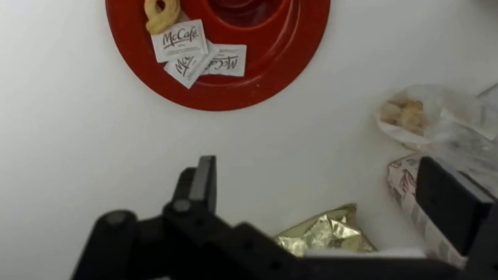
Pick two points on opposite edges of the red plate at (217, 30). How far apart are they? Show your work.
True size ≈ 25.1 cm
Opposite edges: (112, 30), (324, 30)
Size in the image = 324 − 112 = 212 px
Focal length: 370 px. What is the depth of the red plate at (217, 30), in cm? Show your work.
Depth = focal length × true size / size in the image = 370 × 25.1 / 212 = 43.8 cm
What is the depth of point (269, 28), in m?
0.437
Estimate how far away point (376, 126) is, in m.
0.544
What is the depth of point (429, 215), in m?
0.151
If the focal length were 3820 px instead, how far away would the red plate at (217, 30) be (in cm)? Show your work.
Depth = focal length × true size / size in the image = 3820 × 25.1 / 212 = 452.3 cm
